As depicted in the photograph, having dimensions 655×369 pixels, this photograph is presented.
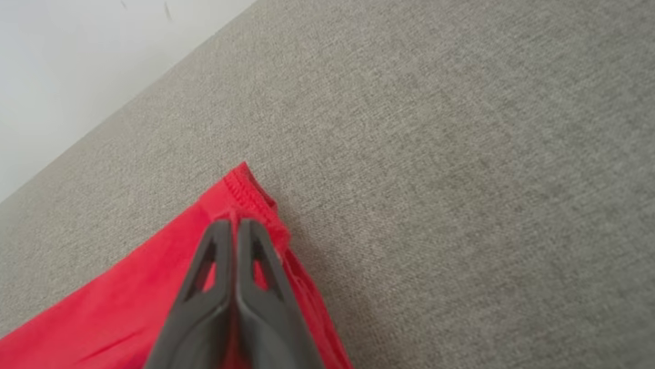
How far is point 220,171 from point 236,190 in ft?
0.107

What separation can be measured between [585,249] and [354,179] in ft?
0.222

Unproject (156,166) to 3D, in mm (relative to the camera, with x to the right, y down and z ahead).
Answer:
(-89, -10, 225)

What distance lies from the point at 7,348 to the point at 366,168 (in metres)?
0.162

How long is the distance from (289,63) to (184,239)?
0.104 metres

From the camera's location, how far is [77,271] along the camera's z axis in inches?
8.00

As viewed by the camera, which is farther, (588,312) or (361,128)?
(361,128)

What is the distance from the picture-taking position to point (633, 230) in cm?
10.7

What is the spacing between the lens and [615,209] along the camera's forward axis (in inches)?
4.37

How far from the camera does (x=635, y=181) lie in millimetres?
112

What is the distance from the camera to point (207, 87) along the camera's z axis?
0.251m

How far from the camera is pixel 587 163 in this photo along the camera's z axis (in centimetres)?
12.0

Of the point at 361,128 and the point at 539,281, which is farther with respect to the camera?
the point at 361,128

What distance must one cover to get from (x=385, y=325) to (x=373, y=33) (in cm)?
12.8

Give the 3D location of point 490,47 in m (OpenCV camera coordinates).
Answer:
(0.053, -0.045, 0.158)

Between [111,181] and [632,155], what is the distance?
229mm

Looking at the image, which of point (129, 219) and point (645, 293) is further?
point (129, 219)

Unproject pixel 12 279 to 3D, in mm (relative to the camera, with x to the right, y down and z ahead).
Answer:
(-184, 56, 234)

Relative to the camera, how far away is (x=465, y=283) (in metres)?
0.116

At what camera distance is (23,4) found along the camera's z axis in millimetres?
375

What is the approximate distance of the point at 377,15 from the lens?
20.4cm
